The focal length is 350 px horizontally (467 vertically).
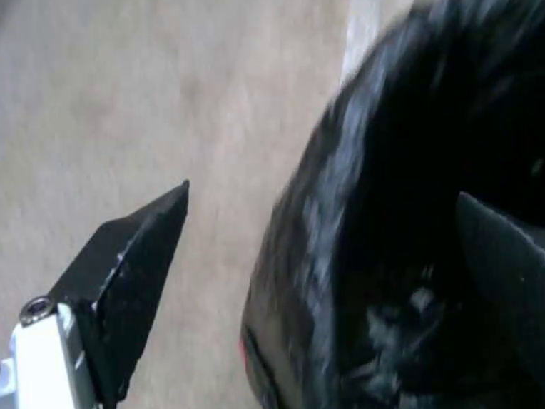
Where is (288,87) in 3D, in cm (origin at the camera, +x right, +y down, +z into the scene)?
(2.2, -11.6, 45.8)

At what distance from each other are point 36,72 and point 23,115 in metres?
0.048

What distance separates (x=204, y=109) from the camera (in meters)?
0.444

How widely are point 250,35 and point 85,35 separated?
21.6cm

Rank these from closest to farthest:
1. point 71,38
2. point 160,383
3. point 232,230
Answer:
point 160,383 < point 232,230 < point 71,38

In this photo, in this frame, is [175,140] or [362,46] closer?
[175,140]

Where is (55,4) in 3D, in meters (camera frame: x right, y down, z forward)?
(-0.290, -0.202, 0.483)

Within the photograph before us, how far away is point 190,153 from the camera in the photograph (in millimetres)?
426

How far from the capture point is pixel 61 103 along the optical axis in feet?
1.434

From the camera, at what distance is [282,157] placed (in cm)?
42.8

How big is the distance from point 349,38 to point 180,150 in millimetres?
262

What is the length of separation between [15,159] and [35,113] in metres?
0.048

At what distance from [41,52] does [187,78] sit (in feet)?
0.612

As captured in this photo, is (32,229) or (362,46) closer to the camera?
(32,229)

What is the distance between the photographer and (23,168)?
41.0 cm

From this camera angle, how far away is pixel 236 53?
472 millimetres

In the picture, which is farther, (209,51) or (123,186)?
(209,51)

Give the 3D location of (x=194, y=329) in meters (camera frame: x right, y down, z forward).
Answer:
(-0.080, 0.097, 0.365)

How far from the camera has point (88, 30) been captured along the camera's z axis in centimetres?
47.2

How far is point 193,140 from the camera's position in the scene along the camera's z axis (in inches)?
16.96

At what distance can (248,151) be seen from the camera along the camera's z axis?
42.9cm

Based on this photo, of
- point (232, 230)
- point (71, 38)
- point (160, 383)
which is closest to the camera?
point (160, 383)

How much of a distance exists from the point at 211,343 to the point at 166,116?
215mm
